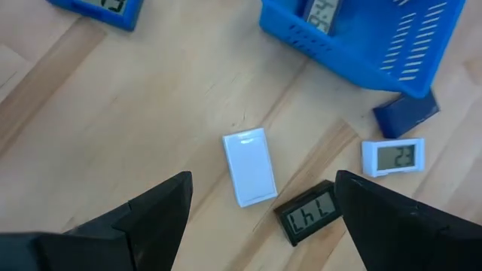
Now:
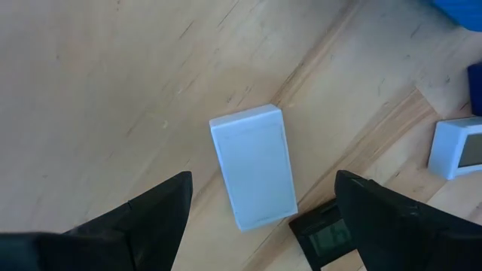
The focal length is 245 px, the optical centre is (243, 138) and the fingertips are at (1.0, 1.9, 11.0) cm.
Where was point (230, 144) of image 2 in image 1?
[235, 147]
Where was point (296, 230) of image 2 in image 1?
[278, 213]
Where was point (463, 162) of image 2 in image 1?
[380, 166]
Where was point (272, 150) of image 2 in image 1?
[259, 151]
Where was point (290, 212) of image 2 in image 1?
[273, 193]
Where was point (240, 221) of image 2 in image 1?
[241, 200]
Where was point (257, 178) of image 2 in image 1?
[251, 168]
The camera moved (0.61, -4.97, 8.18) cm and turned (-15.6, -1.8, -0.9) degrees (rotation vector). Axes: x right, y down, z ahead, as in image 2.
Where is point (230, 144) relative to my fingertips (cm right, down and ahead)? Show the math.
Same point in image 1: (235, 147)
Lens distortion: small
Corrected for the turn = (235, 147) rotated by (15.6, 1.8, 0.9) degrees = (243, 79)
Parallax in y = 79 - 144 = -65 px
Pixels from centre = 79 - 138 = -59 px
Depth = (focal length × move down - pixels from centre × move ahead) / parallax = (245 × (-4.97) - (-59) × 8.18) / (-65) = (-1217.65 - (-482.62)) / (-65) = -735.03 / (-65) = 11.3 cm
Right of the camera = (x - centre x) × depth / focal length = (230 - 243) × 11.3 / 245 = -0.6 cm
Down from the camera = (y - centre y) × depth / focal length = (144 - 138) × 11.3 / 245 = 0.3 cm
From the fingertips = (right, down, depth) - fingertips = (-0.6, 0.3, 11.3) - (1.0, 1.9, 11.0) = (-1.6, -1.6, 0.3) cm
Between the fingers? maybe
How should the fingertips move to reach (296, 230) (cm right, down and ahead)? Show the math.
Same point in image 1: (278, 213)
Lens distortion: small
Corrected for the turn = (278, 213) rotated by (15.6, 1.8, 0.9) degrees = (284, 145)
Parallax in y = 145 - 230 = -85 px
Pixels from centre = 145 - 138 = 7 px
Depth = (focal length × move down - pixels from centre × move ahead) / parallax = (245 × (-4.97) - 7 × 8.18) / (-85) = (-1217.65 - 57.26) / (-85) = -1274.91 / (-85) = 15.0 cm
Right of the camera = (x - centre x) × depth / focal length = (296 - 243) × 15.0 / 245 = 3.2 cm
Down from the camera = (y - centre y) × depth / focal length = (230 - 138) × 15.0 / 245 = 5.6 cm
From the fingertips = (right, down, depth) - fingertips = (3.2, 5.6, 15.0) - (1.0, 1.9, 11.0) = (2.2, 3.7, 4.0) cm
Between the fingers? no
